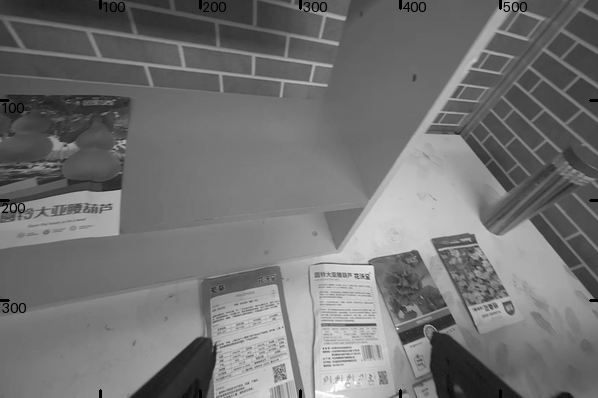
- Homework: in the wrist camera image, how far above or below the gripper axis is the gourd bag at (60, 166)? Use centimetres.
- Up: 2.7cm
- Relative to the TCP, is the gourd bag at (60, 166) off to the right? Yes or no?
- No
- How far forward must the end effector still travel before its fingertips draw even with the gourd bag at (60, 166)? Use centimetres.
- 13.9cm
